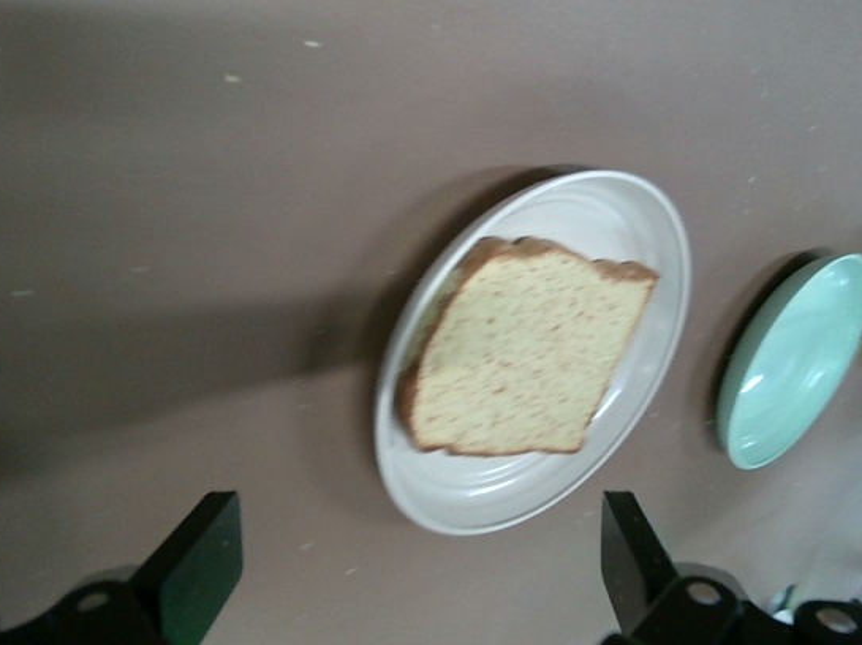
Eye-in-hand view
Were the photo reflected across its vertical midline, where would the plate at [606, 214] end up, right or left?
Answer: left
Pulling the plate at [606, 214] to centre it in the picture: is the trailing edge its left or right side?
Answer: right
